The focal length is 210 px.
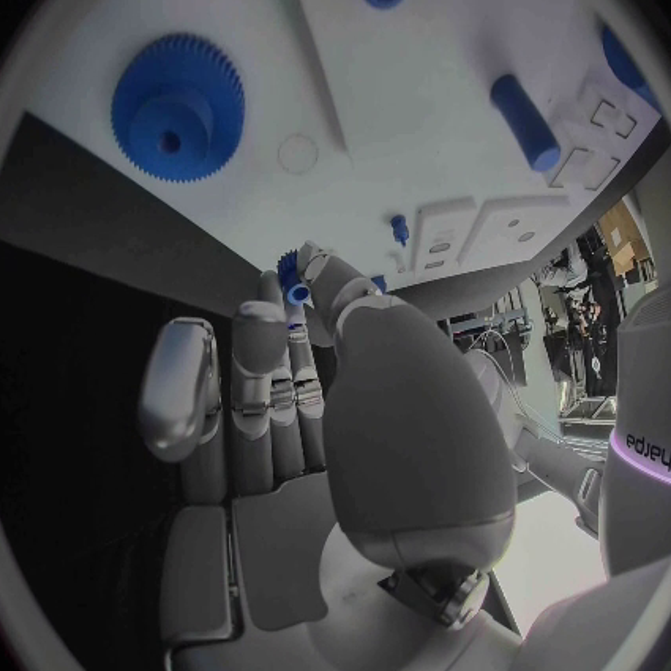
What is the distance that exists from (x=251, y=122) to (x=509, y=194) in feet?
0.678

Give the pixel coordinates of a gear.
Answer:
[177, 106]

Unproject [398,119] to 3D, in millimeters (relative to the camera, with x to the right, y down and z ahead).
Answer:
(32, -89, 85)

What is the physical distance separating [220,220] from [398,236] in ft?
0.461

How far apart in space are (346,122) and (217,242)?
0.430ft

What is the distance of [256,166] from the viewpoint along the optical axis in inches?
4.08

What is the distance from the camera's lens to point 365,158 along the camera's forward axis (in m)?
0.108

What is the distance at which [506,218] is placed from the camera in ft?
0.516

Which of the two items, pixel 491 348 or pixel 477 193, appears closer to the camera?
pixel 477 193

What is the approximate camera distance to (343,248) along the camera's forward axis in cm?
20.4

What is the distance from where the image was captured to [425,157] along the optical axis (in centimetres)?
11.1

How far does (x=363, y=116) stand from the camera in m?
0.083

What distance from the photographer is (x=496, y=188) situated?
0.133m

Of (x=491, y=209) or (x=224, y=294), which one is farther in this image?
(x=224, y=294)

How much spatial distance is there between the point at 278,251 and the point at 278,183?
7.2cm

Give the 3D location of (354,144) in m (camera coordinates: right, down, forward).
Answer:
(0.010, -0.082, 0.097)

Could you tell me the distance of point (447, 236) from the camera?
0.187 m

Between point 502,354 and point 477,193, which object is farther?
point 502,354
